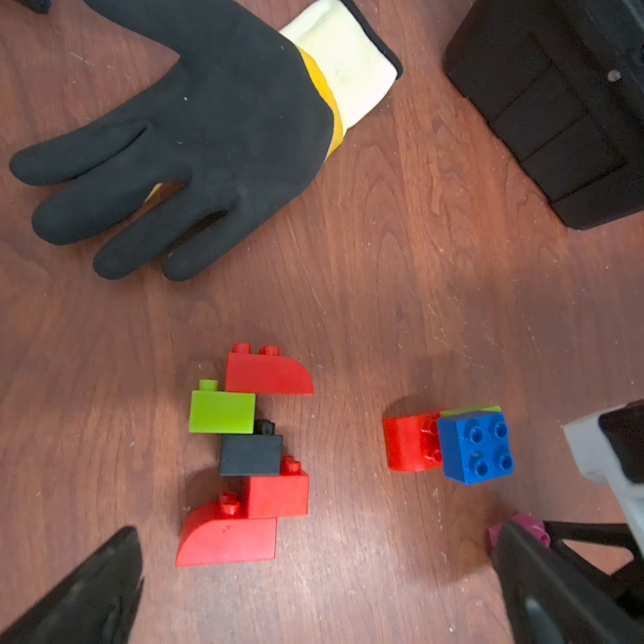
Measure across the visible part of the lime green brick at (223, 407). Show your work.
Physical span ≈ 3.1 cm
Endpoints: (191, 405), (254, 410)
Span in the image = √((254 - 191)² + (410 - 405)²) = 63 px
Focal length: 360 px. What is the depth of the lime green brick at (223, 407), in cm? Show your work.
Depth = focal length × physical span / span in the image = 360 × 3.1 / 63 = 17.7 cm
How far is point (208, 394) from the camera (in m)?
0.182
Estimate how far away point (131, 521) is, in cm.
19.3
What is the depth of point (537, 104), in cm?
26.1
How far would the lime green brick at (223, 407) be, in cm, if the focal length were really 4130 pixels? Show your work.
Depth = focal length × physical span / span in the image = 4130 × 3.1 / 63 = 203.2 cm
